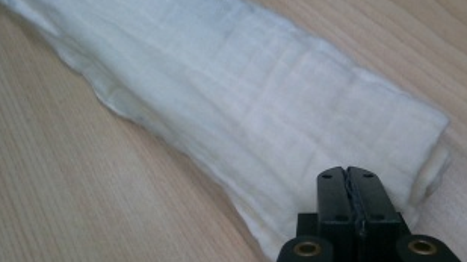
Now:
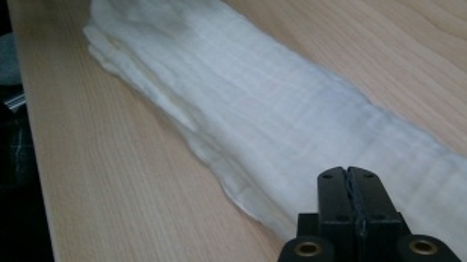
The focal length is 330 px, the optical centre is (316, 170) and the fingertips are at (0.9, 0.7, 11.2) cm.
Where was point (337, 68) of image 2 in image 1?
out of view
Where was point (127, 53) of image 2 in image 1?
out of view
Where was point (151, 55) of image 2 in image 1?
out of view
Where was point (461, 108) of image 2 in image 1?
[339, 3]
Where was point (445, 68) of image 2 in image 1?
out of view
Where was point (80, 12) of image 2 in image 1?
out of view
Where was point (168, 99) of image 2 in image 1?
[28, 4]
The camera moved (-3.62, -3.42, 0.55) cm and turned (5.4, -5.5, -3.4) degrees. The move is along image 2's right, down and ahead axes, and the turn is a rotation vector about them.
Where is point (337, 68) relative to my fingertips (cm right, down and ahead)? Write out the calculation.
Same point in image 1: out of view, so can't triangulate
Depth: about 18.0 cm
Right of the camera = (x - centre x) * depth / focal length = (337 - 316) * 18.0 / 330 = 1.1 cm
Down from the camera = (y - centre y) * depth / focal length = (68 - 170) * 18.0 / 330 = -5.6 cm
From the fingertips = (right, down, depth) - fingertips = (1.1, -5.6, 18.0) - (0.9, 0.7, 11.2) = (0.2, -6.3, 6.8) cm
Would closing now pinch that exact spot? no
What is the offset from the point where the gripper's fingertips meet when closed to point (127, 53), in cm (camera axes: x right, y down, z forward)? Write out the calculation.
Same point in image 1: out of view, so can't triangulate
Depth: about 20.2 cm
Right of the camera = (x - centre x) * depth / focal length = (127 - 316) * 20.2 / 330 = -11.6 cm
Down from the camera = (y - centre y) * depth / focal length = (53 - 170) * 20.2 / 330 = -7.2 cm
From the fingertips = (right, down, depth) - fingertips = (-11.6, -7.2, 20.2) - (0.9, 0.7, 11.2) = (-12.5, -7.9, 9.0) cm
Would closing now pinch that exact spot? no
